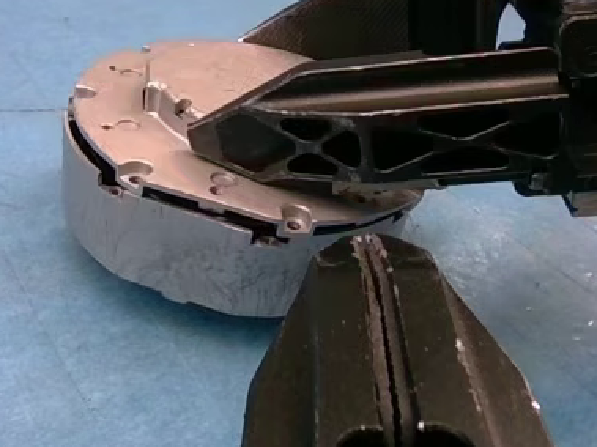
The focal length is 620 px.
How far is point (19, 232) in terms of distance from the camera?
159 mm

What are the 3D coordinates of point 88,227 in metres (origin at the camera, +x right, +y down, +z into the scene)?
(-0.047, 0.001, 0.139)

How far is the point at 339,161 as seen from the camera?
0.400 feet

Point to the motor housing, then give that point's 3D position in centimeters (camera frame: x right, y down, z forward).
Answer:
(158, 247), at (-2.9, 0.5, 13.1)

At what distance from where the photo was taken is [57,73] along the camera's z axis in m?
0.230

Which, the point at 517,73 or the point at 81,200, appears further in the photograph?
the point at 81,200

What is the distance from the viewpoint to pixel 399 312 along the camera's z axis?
7.4 cm

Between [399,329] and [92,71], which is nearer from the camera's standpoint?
[399,329]

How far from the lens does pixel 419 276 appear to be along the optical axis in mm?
80

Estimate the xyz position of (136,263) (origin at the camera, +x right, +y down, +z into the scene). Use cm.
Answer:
(-3.5, 0.9, 13.5)

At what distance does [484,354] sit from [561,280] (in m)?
0.128

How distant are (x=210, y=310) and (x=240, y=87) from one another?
5.3 centimetres

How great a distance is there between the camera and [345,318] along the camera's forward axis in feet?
0.243

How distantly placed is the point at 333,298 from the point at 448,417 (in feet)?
0.069

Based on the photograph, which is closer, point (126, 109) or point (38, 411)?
point (38, 411)

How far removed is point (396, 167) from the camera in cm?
12.0

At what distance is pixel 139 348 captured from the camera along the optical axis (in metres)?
0.134
